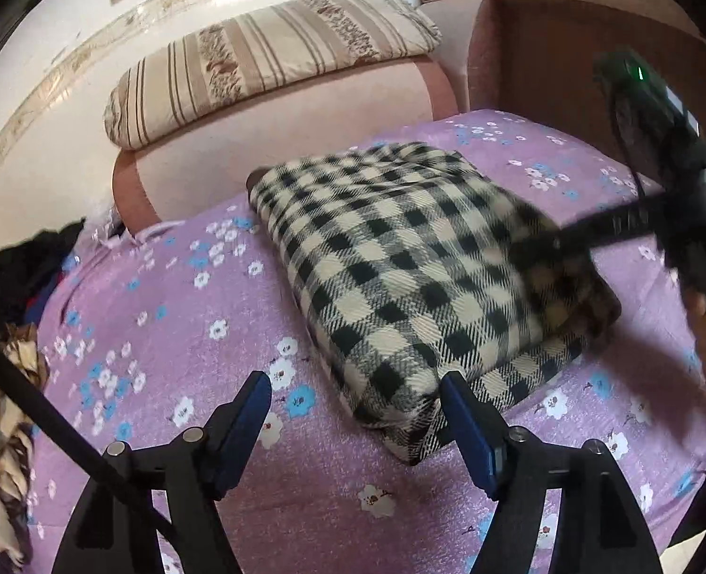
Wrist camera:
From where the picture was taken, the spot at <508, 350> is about 15 cm away.
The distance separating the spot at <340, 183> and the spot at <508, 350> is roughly 21 cm.
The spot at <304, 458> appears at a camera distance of 16 cm.
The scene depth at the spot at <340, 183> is 27 cm.
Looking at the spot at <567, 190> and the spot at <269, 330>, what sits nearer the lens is the spot at <269, 330>.
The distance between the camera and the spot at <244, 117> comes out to 46 cm.
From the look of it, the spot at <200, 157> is 47 cm from the camera.
